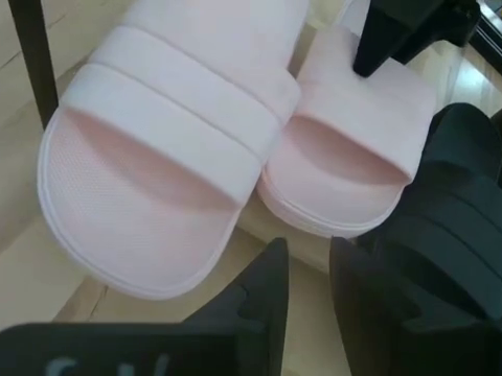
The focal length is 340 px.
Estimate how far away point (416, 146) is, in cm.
21.4
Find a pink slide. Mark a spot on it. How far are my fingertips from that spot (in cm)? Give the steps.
Where the fingertips would meet: pixel (315, 249), depth ≈ 10.9 cm
Pink slide: pixel (180, 99), depth ≈ 14.9 cm
Forward = object depth - fingertip depth = 14.9 - 10.9 = 4.0 cm
Right of the fingertips ≈ -5.5 cm
Down from the fingertips ≈ -5.8 cm
Distance = sqrt(forward^2 + right^2 + down^2) = sqrt(4.0^2 + (-5.5)^2 + (-5.8)^2) = 8.9 cm
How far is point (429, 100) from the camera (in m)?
0.23
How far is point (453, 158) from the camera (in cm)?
27.9
